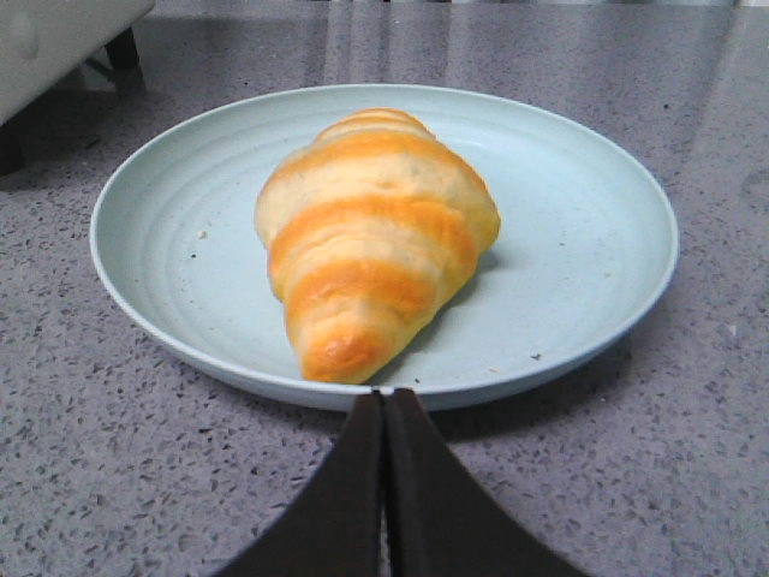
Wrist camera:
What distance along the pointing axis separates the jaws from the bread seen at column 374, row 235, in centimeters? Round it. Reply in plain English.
The along-axis distance from the fingertips to the bread seen at column 374, row 235 works out to 7 centimeters.
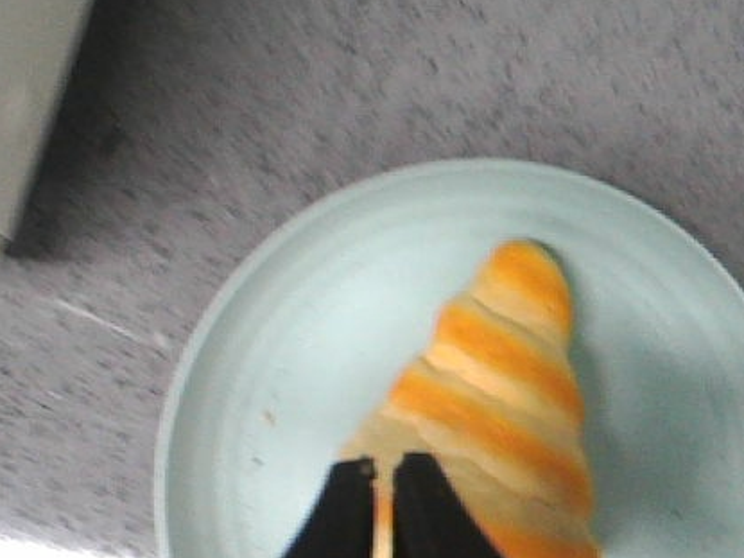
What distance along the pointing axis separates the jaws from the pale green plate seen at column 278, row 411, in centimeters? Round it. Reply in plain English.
The along-axis distance from the fingertips to the pale green plate seen at column 278, row 411 works out to 16 centimeters.
